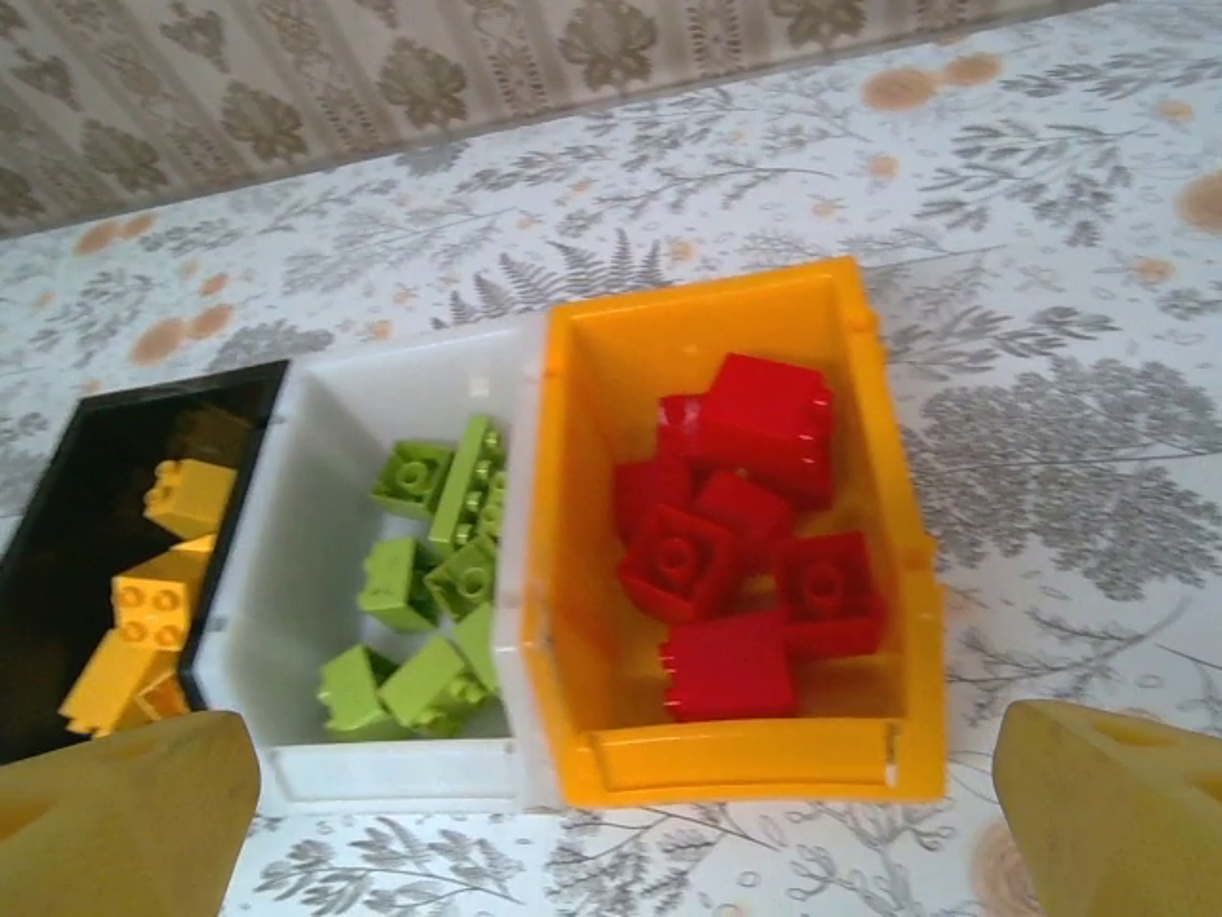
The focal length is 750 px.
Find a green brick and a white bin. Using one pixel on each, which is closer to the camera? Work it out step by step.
Green brick: pixel (409, 486), depth ≈ 34.0 cm
White bin: pixel (281, 616), depth ≈ 28.3 cm
Comparison: 28.3 < 34.0
Closer to the camera: white bin
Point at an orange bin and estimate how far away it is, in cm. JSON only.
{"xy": [867, 734], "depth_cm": 22.0}
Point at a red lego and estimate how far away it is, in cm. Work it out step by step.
Pixel: (728, 667)
Opposite edges: (671, 678), (786, 661)
Apparent size = √((786 − 671)² + (678 − 661)²) = 116 px
Physical size ≈ 3.9 cm
Distance from the camera = focal length × physical size ÷ apparent size = 750 × 3.9 ÷ 116 = 25.2 cm
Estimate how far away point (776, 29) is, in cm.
48.7
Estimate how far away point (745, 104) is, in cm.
46.3
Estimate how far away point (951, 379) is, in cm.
32.4
